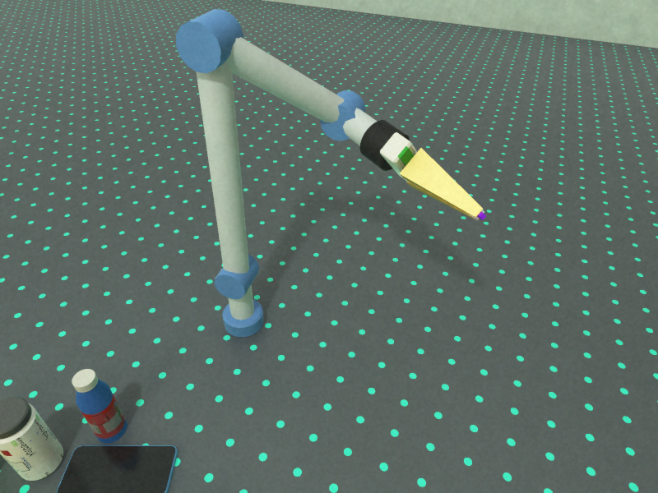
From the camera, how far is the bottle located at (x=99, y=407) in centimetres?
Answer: Approximately 65.4 centimeters.
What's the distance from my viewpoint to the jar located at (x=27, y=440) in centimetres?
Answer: Approximately 61.1 centimeters.
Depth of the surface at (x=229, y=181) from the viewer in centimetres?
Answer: Approximately 66.9 centimeters.
